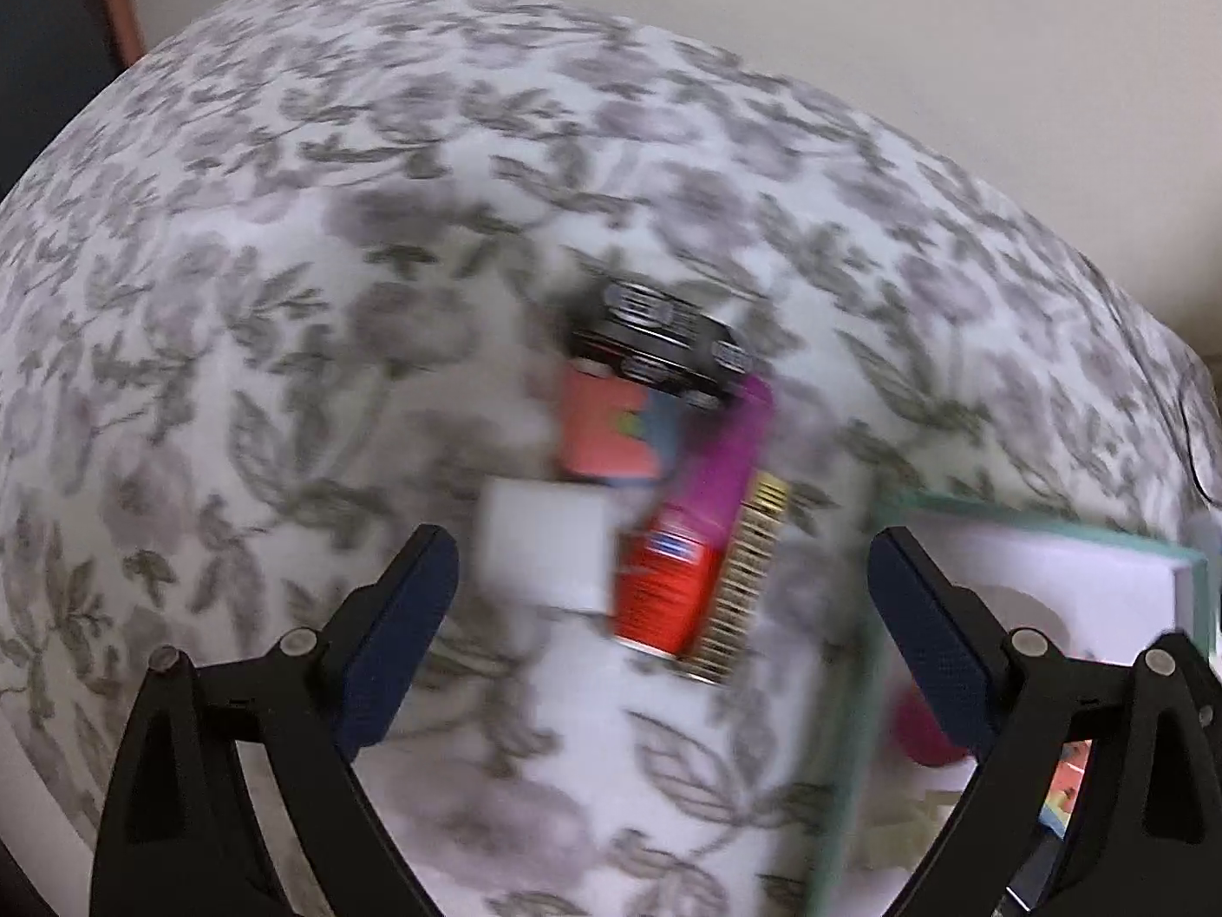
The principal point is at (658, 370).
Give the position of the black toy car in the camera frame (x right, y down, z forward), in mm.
-8, -19, 184
